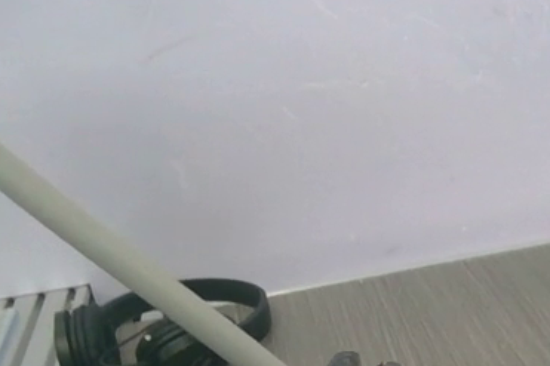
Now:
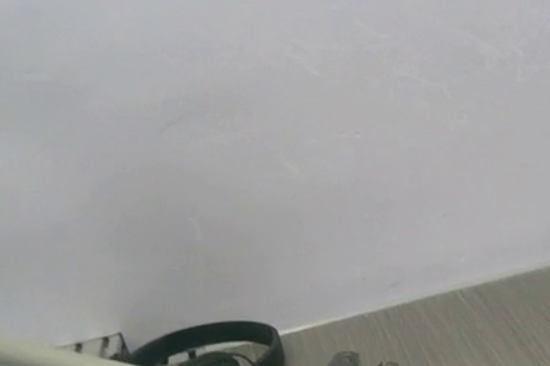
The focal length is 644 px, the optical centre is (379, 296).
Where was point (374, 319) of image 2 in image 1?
[370, 286]
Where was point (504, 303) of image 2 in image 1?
[511, 277]
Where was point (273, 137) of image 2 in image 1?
[271, 77]
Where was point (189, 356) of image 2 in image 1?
[164, 314]
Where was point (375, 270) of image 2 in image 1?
[371, 234]
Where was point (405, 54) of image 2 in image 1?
out of view
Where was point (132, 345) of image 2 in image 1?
[101, 299]
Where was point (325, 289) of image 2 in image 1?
[316, 251]
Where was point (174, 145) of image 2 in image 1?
[160, 78]
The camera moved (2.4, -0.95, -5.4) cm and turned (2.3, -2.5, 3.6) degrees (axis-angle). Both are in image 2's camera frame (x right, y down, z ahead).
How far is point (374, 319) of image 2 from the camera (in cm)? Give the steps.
In image 1: (370, 286)
Lens distortion: small
Corrected for the turn = (370, 286) rotated by (-2.3, 2.5, -3.6) degrees = (398, 312)
Disparity in x = 398 - 374 = 24 px
Pixels from centre = 398 - 379 = 19 px
Depth = (focal length * move right - pixels from centre * move ahead) / disparity = (644 * 2.4 - 19 * (-5.4)) / 24 = (1545.6 - (-102.6)) / 24 = 1648.2 / 24 = 68.7 cm
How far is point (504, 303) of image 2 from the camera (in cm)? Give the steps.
In image 1: (511, 277)
Lens distortion: small
Corrected for the turn = (511, 277) rotated by (-2.3, 2.5, -3.6) degrees = (540, 294)
Disparity in x = 540 - 504 = 36 px
Pixels from centre = 540 - 379 = 161 px
Depth = (focal length * move right - pixels from centre * move ahead) / disparity = (644 * 2.4 - 161 * (-5.4)) / 36 = (1545.6 - (-869.4)) / 36 = 2415 / 36 = 67.1 cm
